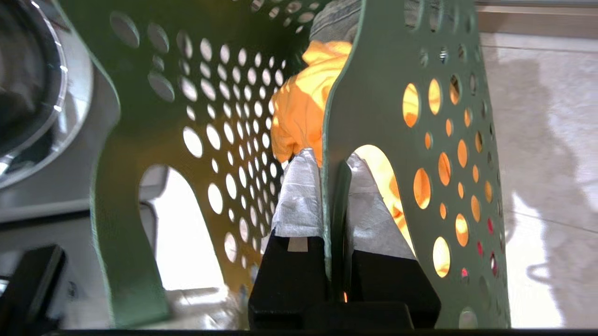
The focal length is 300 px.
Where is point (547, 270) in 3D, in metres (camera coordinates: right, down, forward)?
(0.451, 0.196, 0.544)

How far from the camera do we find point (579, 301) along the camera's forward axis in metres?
0.52

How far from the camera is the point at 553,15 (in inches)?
19.64

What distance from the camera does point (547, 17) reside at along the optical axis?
508 millimetres

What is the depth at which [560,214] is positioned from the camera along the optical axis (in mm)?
545

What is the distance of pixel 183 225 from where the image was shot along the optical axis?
1150 millimetres

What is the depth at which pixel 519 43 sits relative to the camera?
23.52 inches

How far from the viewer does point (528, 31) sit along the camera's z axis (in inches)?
21.91

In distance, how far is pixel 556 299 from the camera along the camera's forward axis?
0.53 m

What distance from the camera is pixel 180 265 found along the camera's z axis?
3.640 feet
